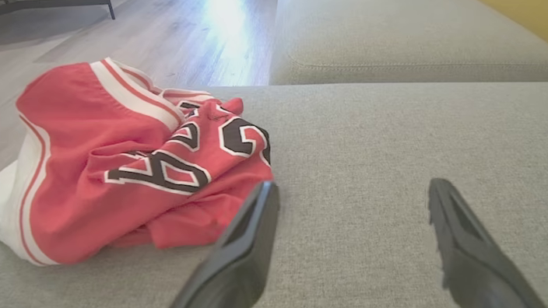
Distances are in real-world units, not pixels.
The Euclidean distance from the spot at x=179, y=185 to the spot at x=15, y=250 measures 11.1 centimetres.
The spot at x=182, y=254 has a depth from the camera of 26.0 centimetres.
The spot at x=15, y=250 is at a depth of 26.4 centimetres.
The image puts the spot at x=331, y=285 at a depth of 22.5 centimetres.
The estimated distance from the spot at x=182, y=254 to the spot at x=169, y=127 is 8.5 centimetres.
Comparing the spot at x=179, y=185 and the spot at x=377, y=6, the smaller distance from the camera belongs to the spot at x=179, y=185.
